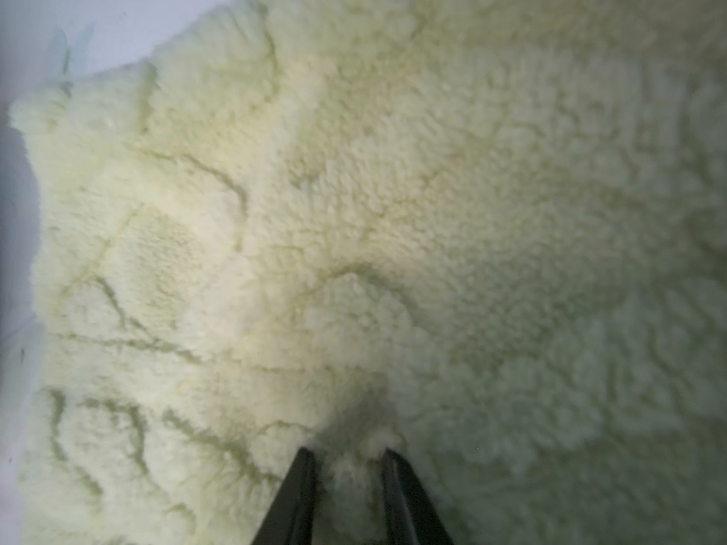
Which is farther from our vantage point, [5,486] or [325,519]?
[5,486]

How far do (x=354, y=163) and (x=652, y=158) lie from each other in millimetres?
73

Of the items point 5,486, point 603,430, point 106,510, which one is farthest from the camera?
point 5,486

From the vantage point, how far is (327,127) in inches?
3.75

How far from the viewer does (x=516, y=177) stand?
8.7cm

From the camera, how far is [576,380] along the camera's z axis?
0.266 feet

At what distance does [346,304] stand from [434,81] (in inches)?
2.50

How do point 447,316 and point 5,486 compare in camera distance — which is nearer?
point 447,316

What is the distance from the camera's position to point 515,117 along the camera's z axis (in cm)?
8.6

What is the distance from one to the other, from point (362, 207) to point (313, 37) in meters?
0.051

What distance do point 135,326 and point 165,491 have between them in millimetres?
56

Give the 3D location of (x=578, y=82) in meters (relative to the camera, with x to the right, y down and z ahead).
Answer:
(0.053, -0.044, 0.082)

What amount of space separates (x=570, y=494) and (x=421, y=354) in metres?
0.047

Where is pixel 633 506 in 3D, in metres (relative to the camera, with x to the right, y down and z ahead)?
(0.063, 0.052, 0.076)

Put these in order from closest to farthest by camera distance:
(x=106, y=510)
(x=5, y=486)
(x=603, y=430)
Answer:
(x=603, y=430)
(x=106, y=510)
(x=5, y=486)

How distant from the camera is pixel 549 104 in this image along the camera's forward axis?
0.084 metres

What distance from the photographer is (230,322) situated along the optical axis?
0.102 m

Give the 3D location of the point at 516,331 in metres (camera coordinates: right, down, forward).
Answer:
(0.040, 0.015, 0.085)

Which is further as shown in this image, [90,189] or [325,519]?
[90,189]

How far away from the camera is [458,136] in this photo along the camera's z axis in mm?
89

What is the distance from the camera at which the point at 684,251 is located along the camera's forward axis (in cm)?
7.7

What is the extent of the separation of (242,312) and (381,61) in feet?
0.277

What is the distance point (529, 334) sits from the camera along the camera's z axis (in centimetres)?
8.4
